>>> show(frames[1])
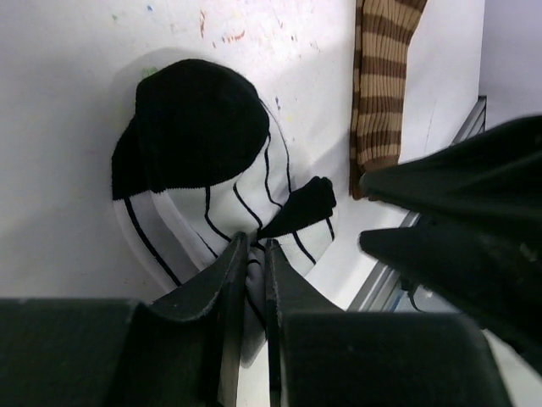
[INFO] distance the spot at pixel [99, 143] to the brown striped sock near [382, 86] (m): 0.19
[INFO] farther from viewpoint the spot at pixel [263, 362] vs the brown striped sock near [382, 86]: brown striped sock near [382, 86]
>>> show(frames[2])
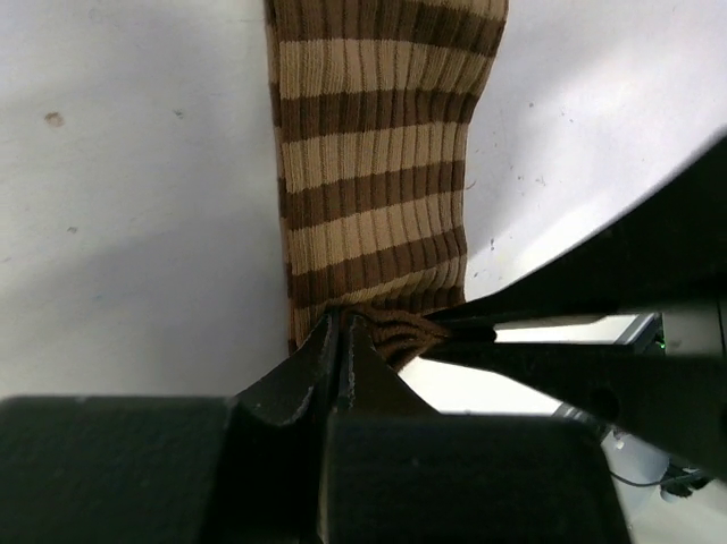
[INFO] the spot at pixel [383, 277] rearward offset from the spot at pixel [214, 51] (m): 0.05
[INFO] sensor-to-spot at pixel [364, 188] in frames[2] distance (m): 0.14
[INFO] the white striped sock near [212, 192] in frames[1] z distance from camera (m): 0.13
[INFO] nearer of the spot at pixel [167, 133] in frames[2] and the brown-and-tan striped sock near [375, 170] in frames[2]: spot at pixel [167, 133] in frames[2]
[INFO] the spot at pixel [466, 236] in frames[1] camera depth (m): 0.17
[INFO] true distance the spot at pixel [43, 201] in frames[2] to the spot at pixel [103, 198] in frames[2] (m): 0.01
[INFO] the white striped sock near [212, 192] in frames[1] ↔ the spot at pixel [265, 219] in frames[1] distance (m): 0.03
